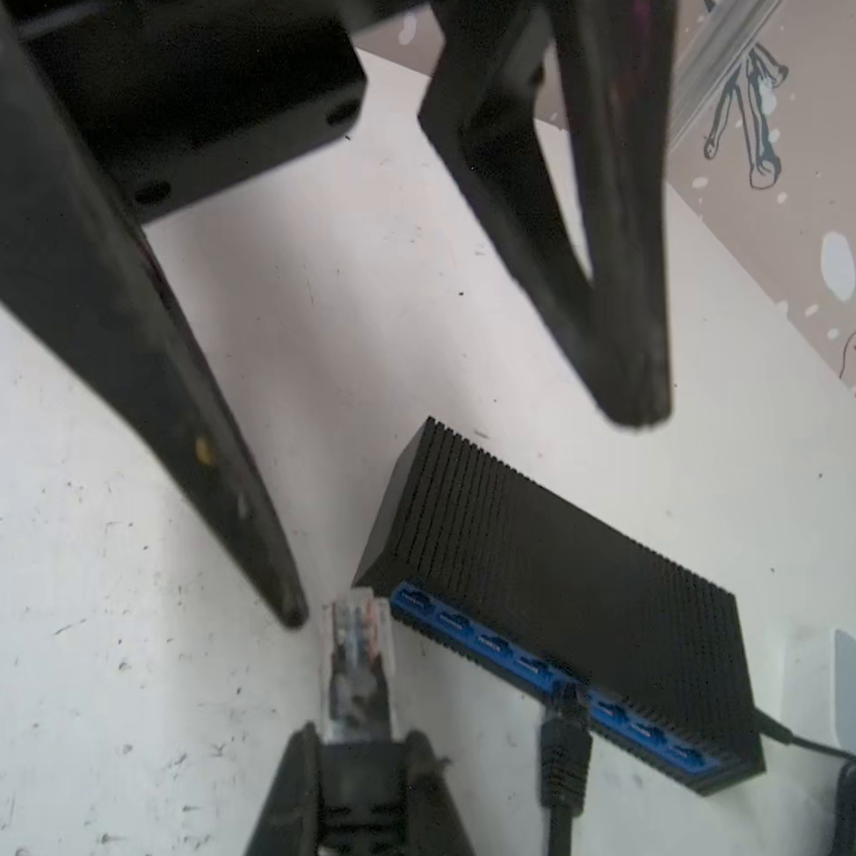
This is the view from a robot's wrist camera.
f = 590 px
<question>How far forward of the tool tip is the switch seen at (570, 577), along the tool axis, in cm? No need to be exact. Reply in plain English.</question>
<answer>The approach depth from the fingertips to the switch seen at (570, 577) is about 10 cm.</answer>
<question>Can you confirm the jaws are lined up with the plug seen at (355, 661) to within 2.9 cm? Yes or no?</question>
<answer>yes</answer>
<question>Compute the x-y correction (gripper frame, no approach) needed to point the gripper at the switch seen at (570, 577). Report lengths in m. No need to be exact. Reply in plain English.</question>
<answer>To line the gripper up with the switch seen at (570, 577) in its own frame, it should move 0.08 m right and 0.05 m down.</answer>
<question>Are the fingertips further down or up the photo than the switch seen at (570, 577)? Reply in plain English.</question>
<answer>In the photo, the fingertips appear further down.</answer>
